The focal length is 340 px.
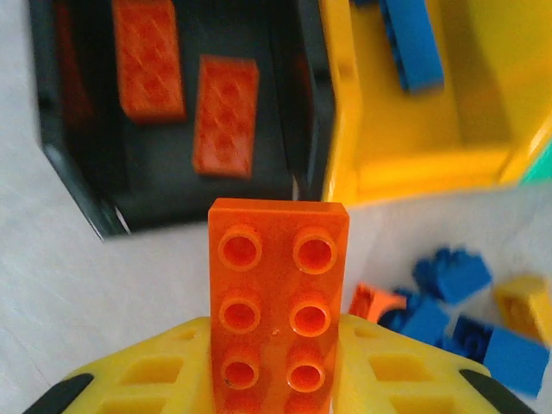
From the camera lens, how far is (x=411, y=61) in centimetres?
19.7

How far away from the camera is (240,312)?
0.080 metres

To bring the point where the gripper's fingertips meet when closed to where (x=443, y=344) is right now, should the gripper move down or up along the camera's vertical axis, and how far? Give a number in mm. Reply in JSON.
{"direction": "down", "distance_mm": 47}

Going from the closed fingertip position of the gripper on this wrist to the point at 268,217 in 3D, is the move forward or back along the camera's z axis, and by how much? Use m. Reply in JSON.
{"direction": "back", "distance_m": 0.019}

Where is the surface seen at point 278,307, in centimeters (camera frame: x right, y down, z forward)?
(0.2, 2.3, 7.9)

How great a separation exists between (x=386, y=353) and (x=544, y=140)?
0.174 metres

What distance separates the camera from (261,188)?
175 mm

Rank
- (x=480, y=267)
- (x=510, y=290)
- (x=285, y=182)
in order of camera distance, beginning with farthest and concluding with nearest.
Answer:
(x=510, y=290) → (x=480, y=267) → (x=285, y=182)

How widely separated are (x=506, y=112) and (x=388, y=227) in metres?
0.094

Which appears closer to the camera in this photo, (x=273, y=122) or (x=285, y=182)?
(x=285, y=182)

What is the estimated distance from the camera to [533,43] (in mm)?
169

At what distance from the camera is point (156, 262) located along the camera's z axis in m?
0.209

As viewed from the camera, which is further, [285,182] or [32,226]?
[32,226]

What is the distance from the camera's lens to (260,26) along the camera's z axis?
0.221 meters

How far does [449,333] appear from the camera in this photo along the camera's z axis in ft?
0.741

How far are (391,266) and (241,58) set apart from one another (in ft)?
0.551

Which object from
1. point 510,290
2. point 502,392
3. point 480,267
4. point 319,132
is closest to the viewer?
point 502,392

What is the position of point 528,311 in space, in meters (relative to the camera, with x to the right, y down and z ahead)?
(0.158, 0.064, 0.205)

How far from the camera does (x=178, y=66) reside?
0.640 feet

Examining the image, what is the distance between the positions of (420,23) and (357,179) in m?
0.102

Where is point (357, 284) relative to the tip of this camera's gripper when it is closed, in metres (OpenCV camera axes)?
(0.056, 0.015, 0.128)

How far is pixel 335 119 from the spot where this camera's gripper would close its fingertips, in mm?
95

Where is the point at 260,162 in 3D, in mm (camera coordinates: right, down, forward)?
(-6, -29, 214)

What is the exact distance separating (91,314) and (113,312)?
0.042ft

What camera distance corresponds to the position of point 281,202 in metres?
0.079

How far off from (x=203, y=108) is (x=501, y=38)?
0.563 feet

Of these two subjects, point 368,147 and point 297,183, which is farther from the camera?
point 368,147
